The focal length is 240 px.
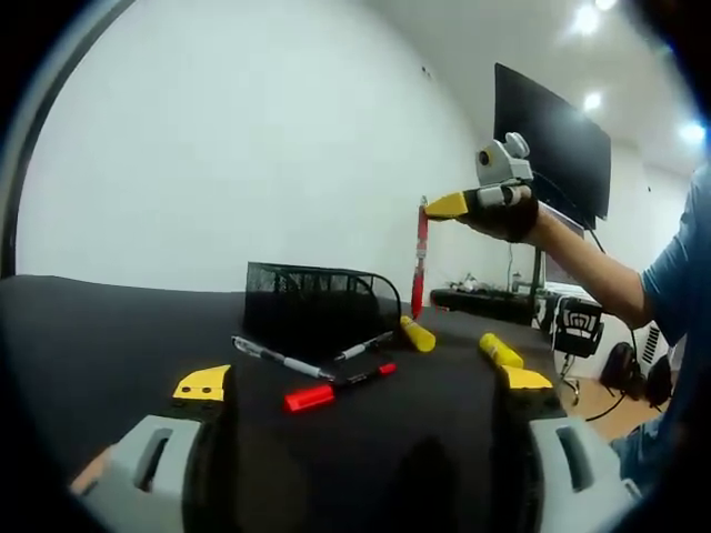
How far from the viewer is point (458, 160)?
4.966 ft

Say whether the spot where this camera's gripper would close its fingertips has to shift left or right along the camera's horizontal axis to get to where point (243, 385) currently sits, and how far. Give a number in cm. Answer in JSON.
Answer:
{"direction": "left", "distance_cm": 9.9}

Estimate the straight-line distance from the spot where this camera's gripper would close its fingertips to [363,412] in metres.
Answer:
0.076

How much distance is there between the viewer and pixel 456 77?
1387 mm

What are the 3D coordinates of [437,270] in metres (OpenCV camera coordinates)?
(0.487, 0.024, 1.435)

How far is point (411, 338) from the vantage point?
346 millimetres

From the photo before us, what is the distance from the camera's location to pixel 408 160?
3.564ft

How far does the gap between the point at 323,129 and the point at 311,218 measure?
0.329 metres

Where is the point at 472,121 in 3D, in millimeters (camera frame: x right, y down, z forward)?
(1078, -1388, 1751)

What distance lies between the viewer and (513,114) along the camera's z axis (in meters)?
0.462

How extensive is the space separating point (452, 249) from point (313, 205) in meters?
1.142

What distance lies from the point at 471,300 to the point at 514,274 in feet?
3.162

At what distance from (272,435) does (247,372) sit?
93mm

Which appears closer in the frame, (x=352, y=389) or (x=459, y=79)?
(x=352, y=389)

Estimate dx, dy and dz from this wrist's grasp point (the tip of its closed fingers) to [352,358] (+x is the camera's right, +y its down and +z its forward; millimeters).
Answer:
(-7, 62, 150)

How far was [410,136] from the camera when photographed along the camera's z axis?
108.8 cm

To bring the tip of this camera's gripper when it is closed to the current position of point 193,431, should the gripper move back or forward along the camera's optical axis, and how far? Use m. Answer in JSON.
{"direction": "back", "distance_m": 0.076}

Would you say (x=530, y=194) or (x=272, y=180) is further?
(x=272, y=180)

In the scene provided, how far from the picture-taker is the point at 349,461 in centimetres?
10.4

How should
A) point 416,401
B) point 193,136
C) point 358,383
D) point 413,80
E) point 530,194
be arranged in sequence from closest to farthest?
point 416,401
point 358,383
point 530,194
point 193,136
point 413,80

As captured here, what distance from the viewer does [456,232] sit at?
1571 mm

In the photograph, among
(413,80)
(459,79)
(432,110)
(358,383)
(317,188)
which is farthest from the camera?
(459,79)

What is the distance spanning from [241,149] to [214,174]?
0.352ft

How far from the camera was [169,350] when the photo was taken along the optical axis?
0.180 meters

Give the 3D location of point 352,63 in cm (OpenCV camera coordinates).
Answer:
(-3.3, -90.7, 76.1)

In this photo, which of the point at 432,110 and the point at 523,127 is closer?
the point at 523,127

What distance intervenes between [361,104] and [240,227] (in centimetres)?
71.5
